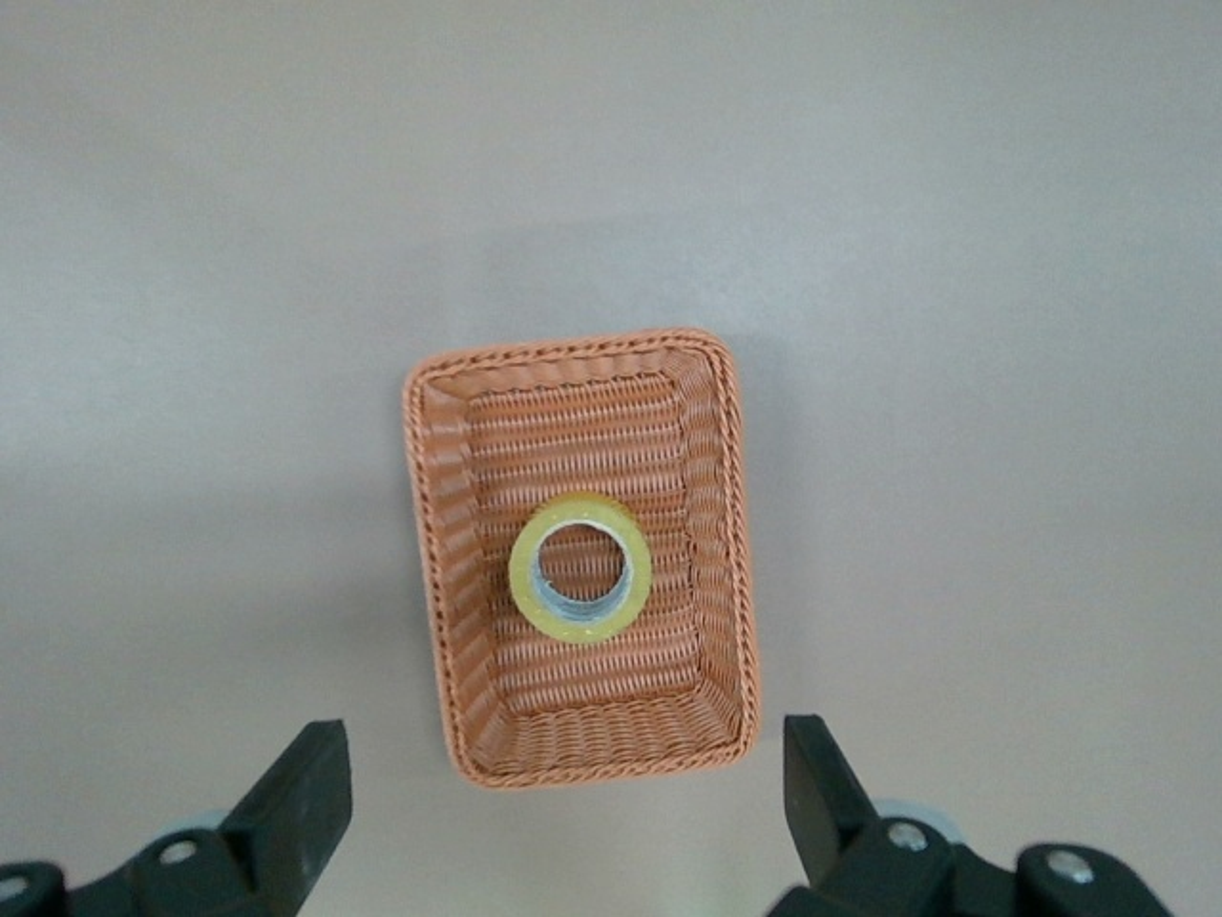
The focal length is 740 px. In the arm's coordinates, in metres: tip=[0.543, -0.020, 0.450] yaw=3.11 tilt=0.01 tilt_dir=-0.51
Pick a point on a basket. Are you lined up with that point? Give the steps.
Basket: at (631, 419)
Where the gripper would land: (603, 474)
Offset right in the picture ≈ 0.023 m
Offset up in the picture ≈ 0.046 m
Picture right, in the arm's axes = (cos(yaw), sin(yaw)) = (cos(3.11), sin(3.11)) = (-1.000, 0.032)
Picture up, in the arm's axes = (-sin(yaw), cos(yaw)) = (-0.032, -1.000)
Move = offset right × picture right + offset up × picture up = 0.023 × (-1.000, 0.032) + 0.046 × (-0.032, -1.000) = (-0.024, -0.045) m
New position = tip + move = (0.543, -0.020) + (-0.024, -0.045) = (0.519, -0.065) m
Distance to move = √((-0.024)² + (-0.045)²) = 0.051 m
Lined up (within 0.02 m)? 0.051 ≥ 0.02, so no
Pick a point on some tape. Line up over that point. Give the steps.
Tape: at (566, 619)
Where the gripper would land: (603, 474)
Offset right in the picture ≈ -0.030 m
Offset up in the picture ≈ -0.107 m
Picture right, in the arm's axes = (cos(yaw), sin(yaw)) = (cos(3.11), sin(3.11)) = (-1.000, 0.032)
Picture up, in the arm's axes = (-sin(yaw), cos(yaw)) = (-0.032, -1.000)
Move = offset right × picture right + offset up × picture up = -0.030 × (-1.000, 0.032) + (-0.107) × (-0.032, -1.000) = (0.033, 0.106) m
New position = tip + move = (0.543, -0.020) + (0.033, 0.106) = (0.576, 0.086) m
Distance to move = √(0.033² + 0.106²) = 0.111 m
Lined up before the move (within 0.02 m)? 0.111 ≥ 0.02, so no
